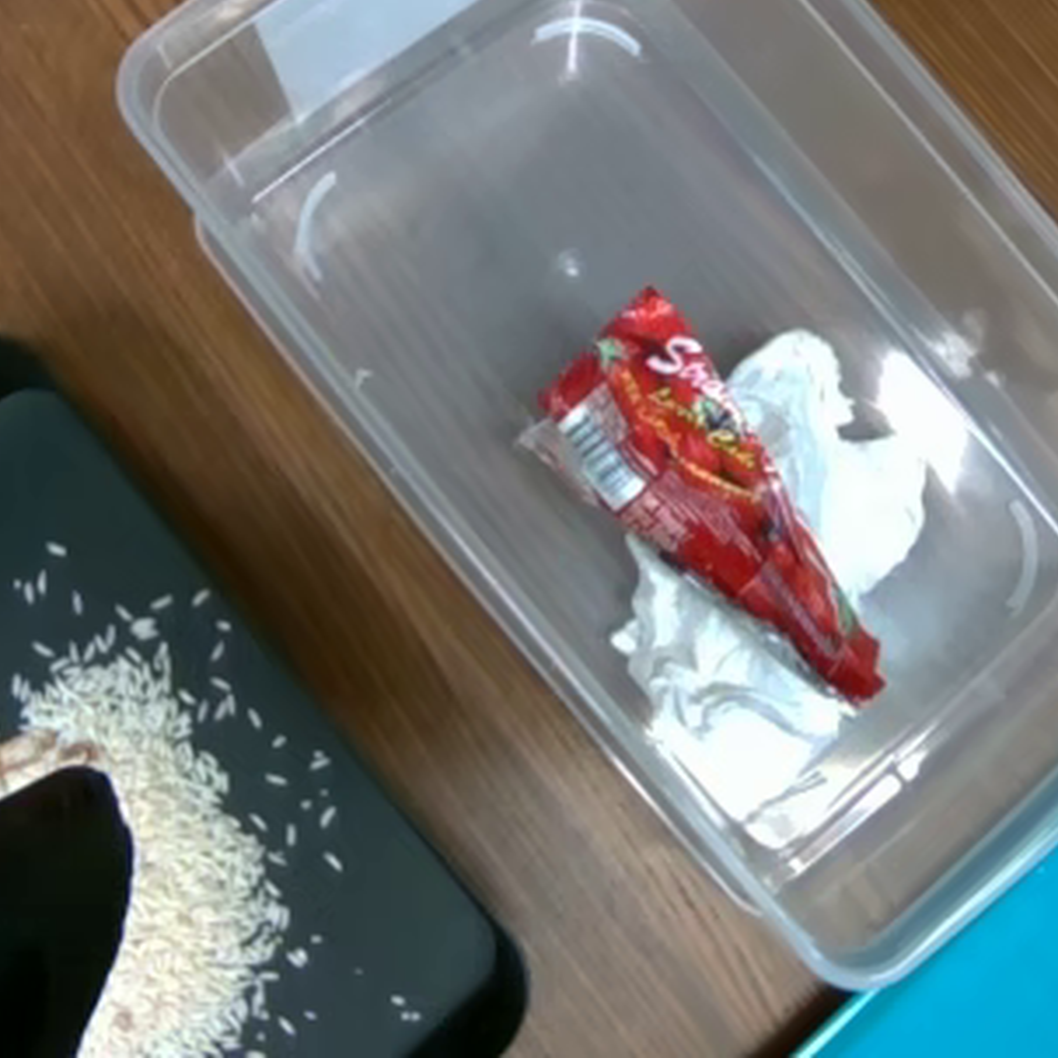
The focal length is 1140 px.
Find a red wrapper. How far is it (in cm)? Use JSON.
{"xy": [644, 434], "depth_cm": 33.7}
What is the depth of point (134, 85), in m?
0.294
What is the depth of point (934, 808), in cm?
39.8
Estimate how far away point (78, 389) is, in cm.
38.0
